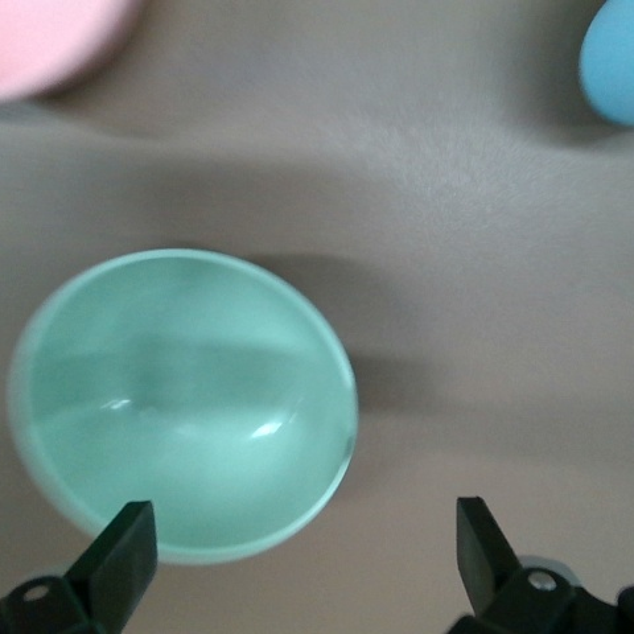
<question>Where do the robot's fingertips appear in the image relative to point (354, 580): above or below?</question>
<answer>Above</answer>
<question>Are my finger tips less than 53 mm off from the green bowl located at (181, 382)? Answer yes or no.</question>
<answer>No</answer>
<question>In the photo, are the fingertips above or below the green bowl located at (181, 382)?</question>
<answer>Below</answer>
